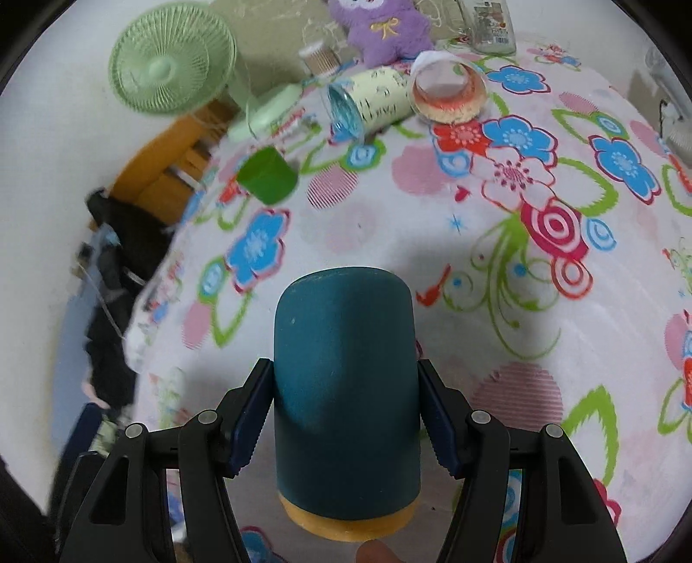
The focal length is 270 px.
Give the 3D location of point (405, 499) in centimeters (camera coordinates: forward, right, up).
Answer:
(7.4, 2.2, -7.4)

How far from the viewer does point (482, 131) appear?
0.182 metres

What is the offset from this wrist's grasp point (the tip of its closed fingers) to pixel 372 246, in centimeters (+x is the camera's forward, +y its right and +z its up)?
(6.0, 2.0, 7.2)

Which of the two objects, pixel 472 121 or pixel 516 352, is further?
pixel 472 121

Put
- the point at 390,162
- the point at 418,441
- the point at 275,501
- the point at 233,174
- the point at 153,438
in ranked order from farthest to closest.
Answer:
the point at 233,174, the point at 390,162, the point at 275,501, the point at 418,441, the point at 153,438

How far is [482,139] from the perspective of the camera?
0.179 meters

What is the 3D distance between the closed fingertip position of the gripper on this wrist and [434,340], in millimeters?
55

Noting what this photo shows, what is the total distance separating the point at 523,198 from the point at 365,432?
0.586 feet

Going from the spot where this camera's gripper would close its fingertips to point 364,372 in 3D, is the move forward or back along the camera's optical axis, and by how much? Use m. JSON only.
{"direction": "back", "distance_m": 0.045}

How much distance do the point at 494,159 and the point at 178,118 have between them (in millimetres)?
661

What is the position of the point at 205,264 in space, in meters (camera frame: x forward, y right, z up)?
(0.287, -0.166, 0.039)

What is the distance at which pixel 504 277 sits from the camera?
13.8cm

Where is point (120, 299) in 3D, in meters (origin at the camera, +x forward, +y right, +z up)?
(0.685, -0.775, -0.011)

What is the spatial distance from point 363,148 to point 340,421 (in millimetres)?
245

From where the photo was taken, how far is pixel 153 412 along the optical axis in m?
0.246

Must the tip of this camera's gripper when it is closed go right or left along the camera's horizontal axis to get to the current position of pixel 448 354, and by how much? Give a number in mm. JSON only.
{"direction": "right", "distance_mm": 58}

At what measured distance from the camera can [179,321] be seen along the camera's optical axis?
0.273 m

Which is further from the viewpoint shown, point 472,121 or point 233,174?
point 233,174

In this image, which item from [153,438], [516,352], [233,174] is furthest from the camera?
[233,174]

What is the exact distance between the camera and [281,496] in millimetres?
85

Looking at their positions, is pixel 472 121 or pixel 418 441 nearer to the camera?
pixel 418 441

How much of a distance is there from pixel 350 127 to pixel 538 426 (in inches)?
11.94

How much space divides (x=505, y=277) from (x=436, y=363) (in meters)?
0.066

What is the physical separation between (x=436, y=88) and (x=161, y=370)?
0.473m

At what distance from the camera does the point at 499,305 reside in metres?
0.135

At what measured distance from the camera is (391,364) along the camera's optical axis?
0.089m

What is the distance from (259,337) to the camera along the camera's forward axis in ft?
0.676
